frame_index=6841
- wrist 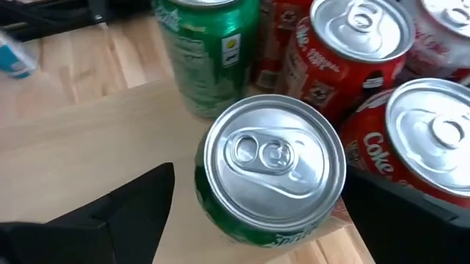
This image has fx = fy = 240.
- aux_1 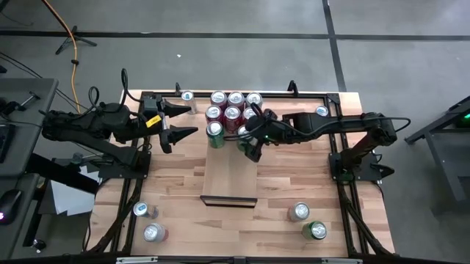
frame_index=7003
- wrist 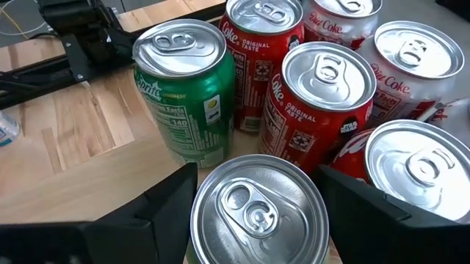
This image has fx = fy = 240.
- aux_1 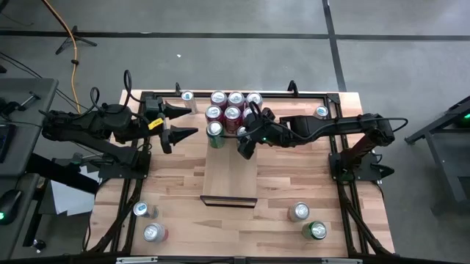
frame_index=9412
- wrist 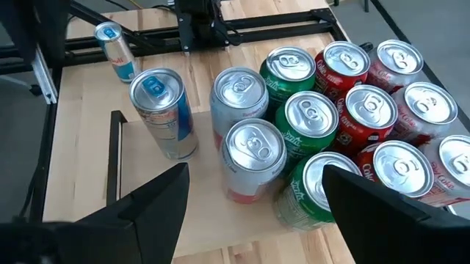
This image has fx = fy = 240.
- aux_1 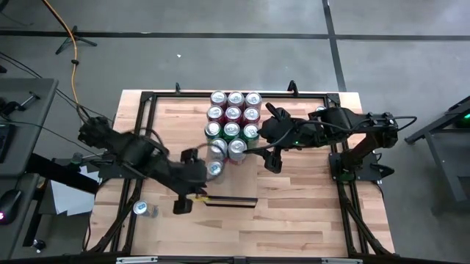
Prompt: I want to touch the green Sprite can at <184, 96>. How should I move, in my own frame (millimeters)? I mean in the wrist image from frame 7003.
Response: Looks like 43 millimeters to the left, 26 millimeters up and 42 millimeters forward.

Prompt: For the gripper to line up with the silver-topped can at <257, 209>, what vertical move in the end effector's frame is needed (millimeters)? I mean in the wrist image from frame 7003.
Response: I'd say 6 millimeters down.

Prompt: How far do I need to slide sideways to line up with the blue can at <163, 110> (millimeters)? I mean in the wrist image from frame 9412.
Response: Roughly 85 millimeters to the left.

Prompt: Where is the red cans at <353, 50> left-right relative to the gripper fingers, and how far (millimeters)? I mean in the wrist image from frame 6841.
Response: Close to 45 millimeters to the right.

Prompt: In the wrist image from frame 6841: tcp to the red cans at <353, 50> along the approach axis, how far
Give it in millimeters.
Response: Something like 26 millimeters.

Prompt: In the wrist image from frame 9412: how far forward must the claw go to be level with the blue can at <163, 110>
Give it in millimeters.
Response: I'd say 128 millimeters.

